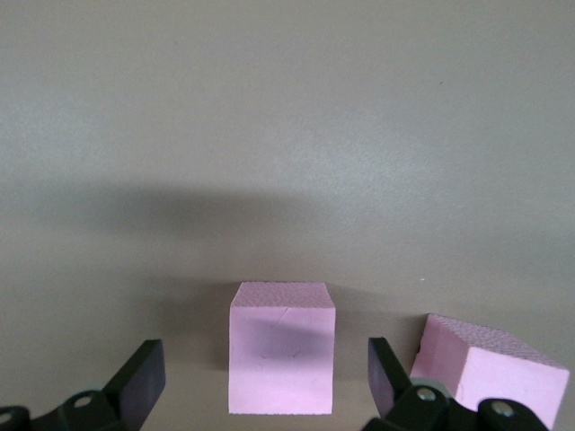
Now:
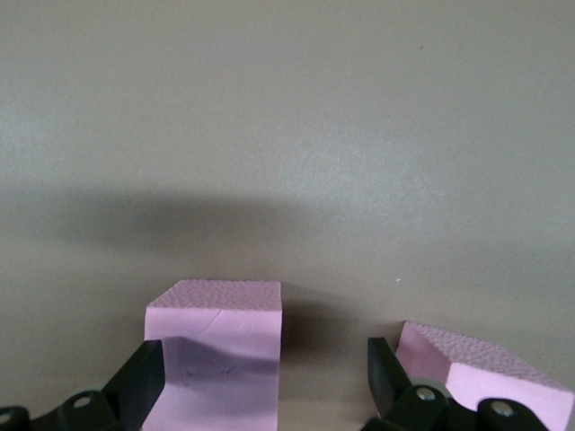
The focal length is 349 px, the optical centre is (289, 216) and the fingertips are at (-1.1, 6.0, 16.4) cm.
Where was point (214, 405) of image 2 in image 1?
[282, 384]
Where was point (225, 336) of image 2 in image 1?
[292, 328]
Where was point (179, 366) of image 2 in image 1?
[255, 352]
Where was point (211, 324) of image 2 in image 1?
[281, 319]
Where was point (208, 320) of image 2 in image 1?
[278, 316]
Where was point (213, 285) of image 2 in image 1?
[271, 287]
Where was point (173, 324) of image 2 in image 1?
[252, 319]
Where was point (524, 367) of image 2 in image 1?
[529, 350]
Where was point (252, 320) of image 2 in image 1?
[313, 315]
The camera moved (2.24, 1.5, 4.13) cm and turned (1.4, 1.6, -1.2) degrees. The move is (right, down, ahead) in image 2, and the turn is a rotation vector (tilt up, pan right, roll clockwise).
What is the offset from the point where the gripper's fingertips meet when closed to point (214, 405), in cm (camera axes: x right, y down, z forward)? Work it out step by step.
In image 1: (282, 384)
Lens distortion: small
Corrected for the turn = (282, 384) rotated by (-1.4, -1.6, 1.2) degrees = (268, 395)
Disparity in x = 268 − 214 = 54 px
Pixels from centre = 268 − 289 = -21 px
Depth = (focal length × move right − pixels from centre × move ahead) / disparity = (349 × 2.24 − (-21) × 4.13) / 54 = (781.76 − (-86.73)) / 54 = 868.49 / 54 = 16.1 cm
Right of the camera = (x − centre x) × depth / focal length = (214 − 289) × 16.1 / 349 = -3.5 cm
Down from the camera = (y − centre y) × depth / focal length = (405 − 216) × 16.1 / 349 = 8.7 cm
Offset = (right, down, depth) − fingertips = (-3.5, 8.7, 16.1) − (-1.1, 6.0, 16.4) = (-2.4, 2.7, -0.3) cm
Between the fingers? no
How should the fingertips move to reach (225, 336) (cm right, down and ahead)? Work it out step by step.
In image 1: (292, 328)
Lens distortion: small
Corrected for the turn = (292, 328) rotated by (-1.4, -1.6, 1.2) degrees = (280, 337)
Disparity in x = 280 − 225 = 55 px
Pixels from centre = 280 − 289 = -9 px
Depth = (focal length × move right − pixels from centre × move ahead) / disparity = (349 × 2.24 − (-9) × 4.13) / 55 = (781.76 − (-37.17)) / 55 = 818.93 / 55 = 14.9 cm
Right of the camera = (x − centre x) × depth / focal length = (225 − 289) × 14.9 / 349 = -2.7 cm
Down from the camera = (y − centre y) × depth / focal length = (336 − 216) × 14.9 / 349 = 5.1 cm
Offset = (right, down, depth) − fingertips = (-2.7, 5.1, 14.9) − (-1.1, 6.0, 16.4) = (-1.6, -0.9, -1.5) cm
Between the fingers? maybe
